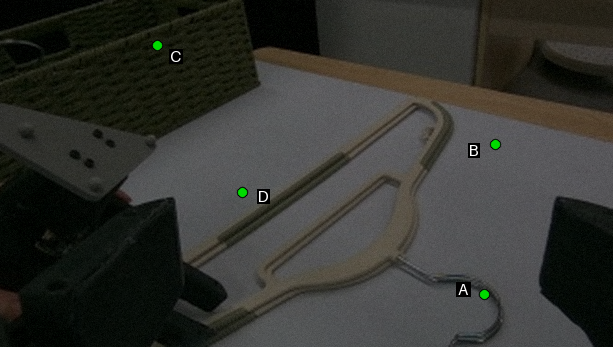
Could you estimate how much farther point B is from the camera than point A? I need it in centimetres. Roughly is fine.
13 cm

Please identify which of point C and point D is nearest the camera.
point D

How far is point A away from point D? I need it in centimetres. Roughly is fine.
23 cm

